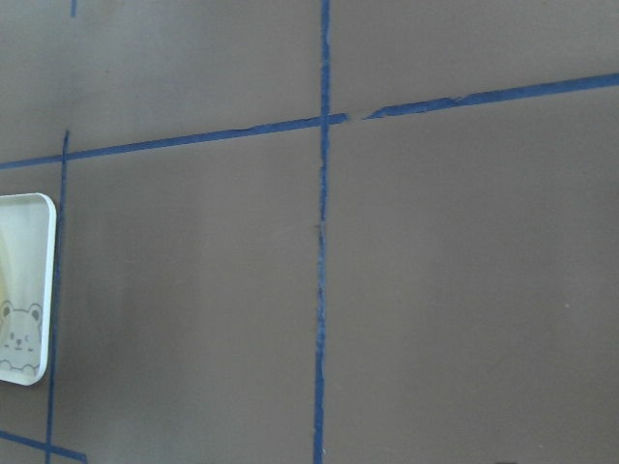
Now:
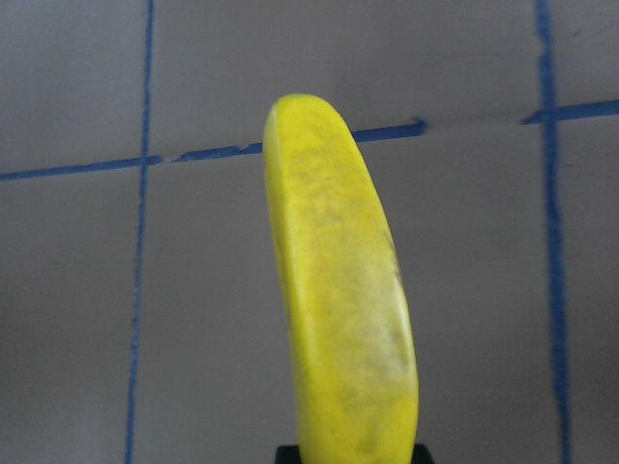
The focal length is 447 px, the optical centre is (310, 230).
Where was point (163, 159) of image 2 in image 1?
[350, 117]
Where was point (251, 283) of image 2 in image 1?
[478, 244]
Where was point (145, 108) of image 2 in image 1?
[321, 63]
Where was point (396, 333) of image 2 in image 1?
out of view
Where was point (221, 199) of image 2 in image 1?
[431, 156]
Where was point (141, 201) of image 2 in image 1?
[322, 163]
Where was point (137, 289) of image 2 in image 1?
[323, 257]
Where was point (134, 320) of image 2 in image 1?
[322, 290]
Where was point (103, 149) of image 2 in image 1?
[268, 110]
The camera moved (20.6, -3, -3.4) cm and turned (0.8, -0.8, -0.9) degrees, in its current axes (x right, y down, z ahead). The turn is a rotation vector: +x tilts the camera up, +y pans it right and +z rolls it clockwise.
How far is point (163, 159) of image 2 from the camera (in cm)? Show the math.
Same point in image 1: (350, 117)
Lens distortion: small
Without the rotation = (350, 117) rotated by (-0.8, 0.8, 0.9) degrees = (358, 124)
Parallax in x = 358 - 163 = 195 px
Pixels from centre = 358 - 310 = 48 px
Depth = (focal length * move right - pixels from centre * move ahead) / parallax = (447 * 20.6 - 48 * (-3.4)) / 195 = (9208.2 - (-163.2)) / 195 = 9371.4 / 195 = 48.1 cm
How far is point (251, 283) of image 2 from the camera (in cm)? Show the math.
Same point in image 1: (478, 244)
Lens distortion: small
Without the rotation = (478, 244) rotated by (-0.8, 0.8, 0.9) degrees = (485, 253)
Parallax in x = 485 - 251 = 234 px
Pixels from centre = 485 - 310 = 175 px
Depth = (focal length * move right - pixels from centre * move ahead) / parallax = (447 * 20.6 - 175 * (-3.4)) / 234 = (9208.2 - (-595)) / 234 = 9803.2 / 234 = 41.9 cm
